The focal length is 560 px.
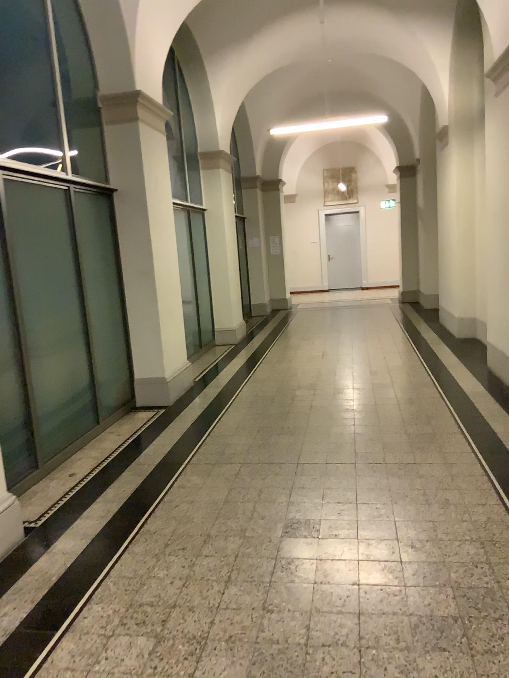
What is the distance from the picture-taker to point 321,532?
2980 mm

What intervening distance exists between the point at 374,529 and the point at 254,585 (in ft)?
2.45

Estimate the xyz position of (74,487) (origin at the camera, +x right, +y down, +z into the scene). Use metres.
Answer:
(-1.21, 1.05, 3.81)

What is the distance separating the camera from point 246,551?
286cm

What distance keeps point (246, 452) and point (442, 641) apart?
2.27m

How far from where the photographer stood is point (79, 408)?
4707 millimetres

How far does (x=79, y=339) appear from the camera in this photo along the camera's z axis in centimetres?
474

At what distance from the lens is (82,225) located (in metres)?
4.81

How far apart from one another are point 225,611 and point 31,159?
10.7 ft

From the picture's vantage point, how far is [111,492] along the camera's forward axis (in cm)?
369

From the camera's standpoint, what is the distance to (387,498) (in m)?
3.30

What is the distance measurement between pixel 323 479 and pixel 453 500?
82cm

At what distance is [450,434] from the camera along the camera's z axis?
4246 mm

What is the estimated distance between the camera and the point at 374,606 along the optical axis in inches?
92.8

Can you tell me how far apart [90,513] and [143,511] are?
0.33m

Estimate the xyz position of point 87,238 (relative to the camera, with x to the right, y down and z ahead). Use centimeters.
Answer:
(-145, -81, 491)

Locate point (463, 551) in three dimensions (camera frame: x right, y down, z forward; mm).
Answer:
(1005, 1048, 2691)

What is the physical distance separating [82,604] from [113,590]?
149mm
